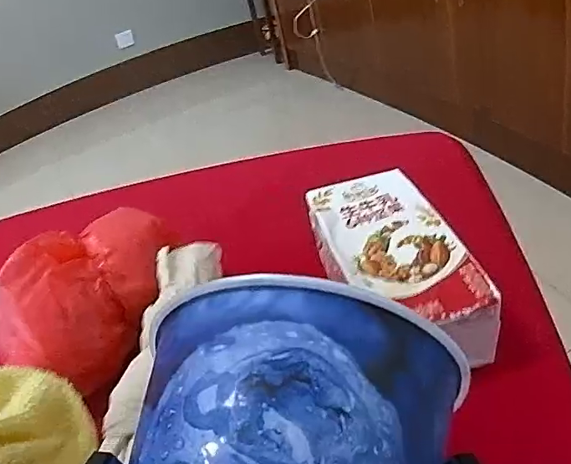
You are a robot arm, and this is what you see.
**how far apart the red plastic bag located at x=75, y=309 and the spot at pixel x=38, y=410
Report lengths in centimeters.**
They're about 7.2 centimetres apart.

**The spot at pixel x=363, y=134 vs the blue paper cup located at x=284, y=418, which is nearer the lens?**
Looks like the blue paper cup located at x=284, y=418.

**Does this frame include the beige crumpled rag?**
yes

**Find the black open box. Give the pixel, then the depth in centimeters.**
The camera can't see the black open box from here.

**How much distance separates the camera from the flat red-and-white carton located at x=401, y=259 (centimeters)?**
It's about 20.2 centimetres away.

